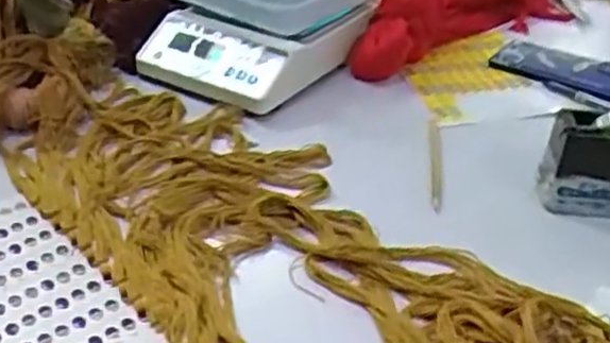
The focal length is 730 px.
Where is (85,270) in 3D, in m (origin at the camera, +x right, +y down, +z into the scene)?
(-0.174, 0.078, 0.572)

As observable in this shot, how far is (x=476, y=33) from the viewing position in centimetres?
93.1

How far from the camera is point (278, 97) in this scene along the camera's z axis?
2.582 ft

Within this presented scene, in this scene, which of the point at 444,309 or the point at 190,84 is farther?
the point at 190,84

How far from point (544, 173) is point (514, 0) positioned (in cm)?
39.4

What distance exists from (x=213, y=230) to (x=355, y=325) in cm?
15.8

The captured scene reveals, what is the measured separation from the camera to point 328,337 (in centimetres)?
66.5

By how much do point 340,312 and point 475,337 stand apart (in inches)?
6.44

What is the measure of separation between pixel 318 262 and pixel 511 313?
5.94 inches

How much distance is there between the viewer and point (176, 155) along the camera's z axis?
707 millimetres

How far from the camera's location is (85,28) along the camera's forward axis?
847 millimetres

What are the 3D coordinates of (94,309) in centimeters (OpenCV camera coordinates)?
(-15.8, 10.3, 53.9)

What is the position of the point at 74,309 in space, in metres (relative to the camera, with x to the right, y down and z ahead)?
(-0.172, 0.103, 0.538)

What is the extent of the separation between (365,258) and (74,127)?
36.0 centimetres

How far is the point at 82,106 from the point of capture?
29.94 inches

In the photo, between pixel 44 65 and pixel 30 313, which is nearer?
pixel 30 313

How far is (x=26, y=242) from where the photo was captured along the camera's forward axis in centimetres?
60.1

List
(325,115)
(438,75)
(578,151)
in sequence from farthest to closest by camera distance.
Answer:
(438,75) > (325,115) > (578,151)

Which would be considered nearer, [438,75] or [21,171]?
[21,171]

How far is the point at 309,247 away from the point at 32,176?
279mm

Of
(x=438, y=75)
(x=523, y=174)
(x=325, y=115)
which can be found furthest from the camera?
(x=438, y=75)

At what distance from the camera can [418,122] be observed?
772 millimetres

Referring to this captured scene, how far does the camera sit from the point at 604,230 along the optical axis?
0.62 m
